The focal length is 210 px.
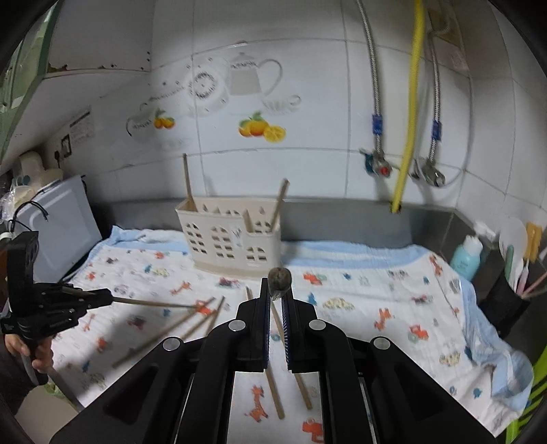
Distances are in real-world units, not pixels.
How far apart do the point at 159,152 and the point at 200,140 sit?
12.8 centimetres

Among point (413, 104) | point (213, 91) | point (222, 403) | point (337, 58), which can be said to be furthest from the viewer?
point (213, 91)

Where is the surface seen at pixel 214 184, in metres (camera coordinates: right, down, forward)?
(-0.142, -0.115, 0.487)

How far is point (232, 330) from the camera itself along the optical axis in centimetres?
7.6

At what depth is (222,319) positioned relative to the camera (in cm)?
32.5

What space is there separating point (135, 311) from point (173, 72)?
533mm

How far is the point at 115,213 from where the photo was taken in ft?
1.814

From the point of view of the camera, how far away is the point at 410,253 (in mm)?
415

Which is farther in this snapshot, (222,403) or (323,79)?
(323,79)

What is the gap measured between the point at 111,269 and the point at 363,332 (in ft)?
1.939

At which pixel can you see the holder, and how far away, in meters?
(227, 237), 0.367 meters

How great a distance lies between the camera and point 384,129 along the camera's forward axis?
1.171ft

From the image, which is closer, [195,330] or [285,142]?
[195,330]

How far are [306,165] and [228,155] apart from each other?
0.577 ft

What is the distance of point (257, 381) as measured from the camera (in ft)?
0.762

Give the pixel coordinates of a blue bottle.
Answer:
(467, 254)

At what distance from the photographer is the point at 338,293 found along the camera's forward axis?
360 millimetres

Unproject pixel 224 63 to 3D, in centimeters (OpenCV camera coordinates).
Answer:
(-10.3, -35.8, 33.1)

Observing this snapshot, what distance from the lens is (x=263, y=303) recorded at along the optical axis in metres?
0.095
